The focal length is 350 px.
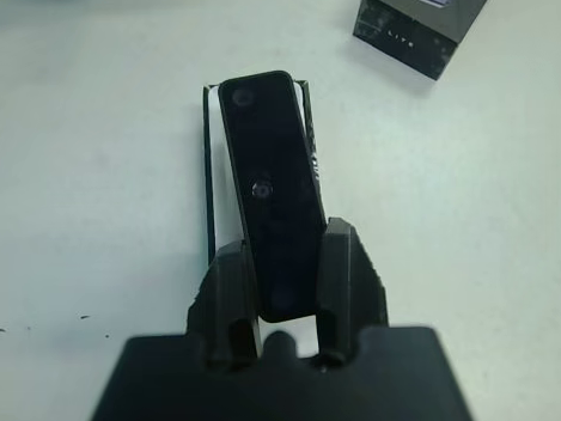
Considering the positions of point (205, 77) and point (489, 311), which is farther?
point (205, 77)

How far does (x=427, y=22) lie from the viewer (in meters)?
0.181

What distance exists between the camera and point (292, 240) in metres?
0.118

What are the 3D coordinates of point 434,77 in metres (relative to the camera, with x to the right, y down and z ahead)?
(0.083, -0.071, 0.198)

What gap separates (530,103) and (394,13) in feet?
0.293

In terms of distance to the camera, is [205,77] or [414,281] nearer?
[414,281]

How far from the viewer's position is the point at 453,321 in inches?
6.23

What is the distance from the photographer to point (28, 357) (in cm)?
15.1

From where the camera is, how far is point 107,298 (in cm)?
16.0

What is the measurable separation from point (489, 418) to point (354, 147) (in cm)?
14.1

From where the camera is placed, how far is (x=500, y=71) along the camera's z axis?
203mm

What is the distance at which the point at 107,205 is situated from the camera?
17.4 cm

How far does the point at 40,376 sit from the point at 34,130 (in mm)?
119

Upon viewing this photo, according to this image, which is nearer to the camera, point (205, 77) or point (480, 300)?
point (480, 300)

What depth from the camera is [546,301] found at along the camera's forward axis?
0.161m

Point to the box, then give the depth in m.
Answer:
(211, 172), 0.170 m

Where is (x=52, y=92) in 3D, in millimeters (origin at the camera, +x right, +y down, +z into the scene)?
(-118, -60, 194)

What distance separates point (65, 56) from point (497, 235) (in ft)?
0.793
